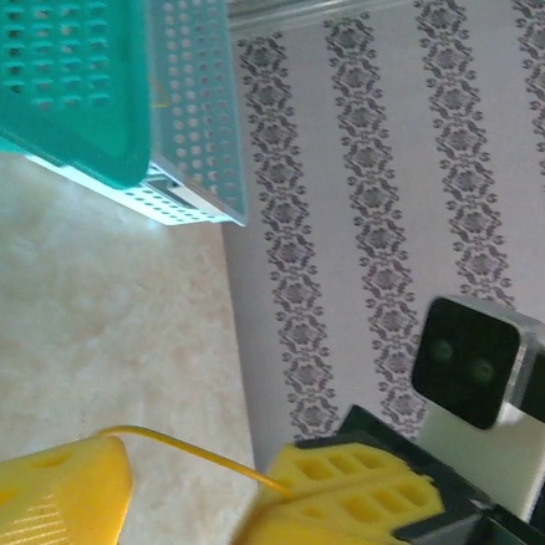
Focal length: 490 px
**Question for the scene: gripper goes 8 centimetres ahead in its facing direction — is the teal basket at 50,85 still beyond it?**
Yes

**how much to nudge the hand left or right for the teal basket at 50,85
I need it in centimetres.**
14.8 centimetres left

